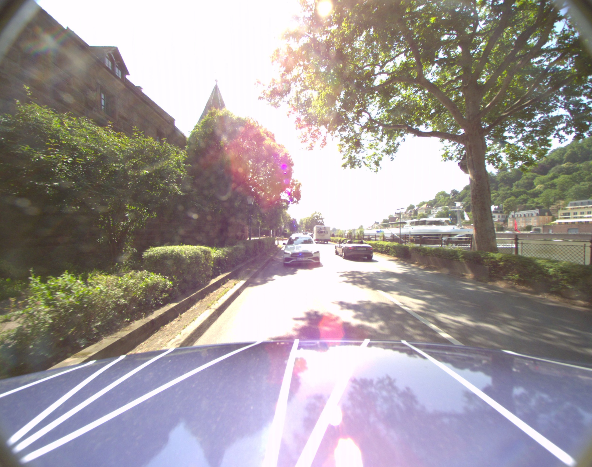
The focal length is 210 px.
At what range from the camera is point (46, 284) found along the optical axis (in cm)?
565

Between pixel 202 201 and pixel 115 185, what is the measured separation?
5.69m

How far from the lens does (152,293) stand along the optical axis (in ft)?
10.8

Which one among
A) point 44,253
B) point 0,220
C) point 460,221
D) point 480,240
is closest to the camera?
point 0,220

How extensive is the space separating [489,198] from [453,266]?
10.9 ft

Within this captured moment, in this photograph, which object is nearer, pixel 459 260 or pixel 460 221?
pixel 459 260

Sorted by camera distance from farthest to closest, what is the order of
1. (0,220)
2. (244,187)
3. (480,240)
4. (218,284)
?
1. (244,187)
2. (480,240)
3. (0,220)
4. (218,284)

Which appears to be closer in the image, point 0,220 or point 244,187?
point 0,220

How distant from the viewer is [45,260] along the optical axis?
23.9 feet

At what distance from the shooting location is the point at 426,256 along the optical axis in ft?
32.7

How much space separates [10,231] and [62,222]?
3.71 feet

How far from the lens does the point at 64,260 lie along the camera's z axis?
7.91 metres

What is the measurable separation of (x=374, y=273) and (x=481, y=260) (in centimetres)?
346

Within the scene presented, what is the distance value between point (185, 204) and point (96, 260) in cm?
470

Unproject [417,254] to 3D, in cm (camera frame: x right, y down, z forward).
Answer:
(619, 98, 1071)

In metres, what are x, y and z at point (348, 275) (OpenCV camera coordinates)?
(1.97, 1.53, 7.97)

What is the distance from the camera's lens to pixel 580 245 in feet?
24.7

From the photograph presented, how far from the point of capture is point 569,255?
7866mm

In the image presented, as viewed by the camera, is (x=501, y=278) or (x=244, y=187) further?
(x=244, y=187)

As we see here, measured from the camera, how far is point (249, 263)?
9.11 m

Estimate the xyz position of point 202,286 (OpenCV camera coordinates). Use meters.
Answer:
(-2.27, 1.21, 4.99)

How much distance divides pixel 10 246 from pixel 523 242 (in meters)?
19.3

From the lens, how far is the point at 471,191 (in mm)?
9164
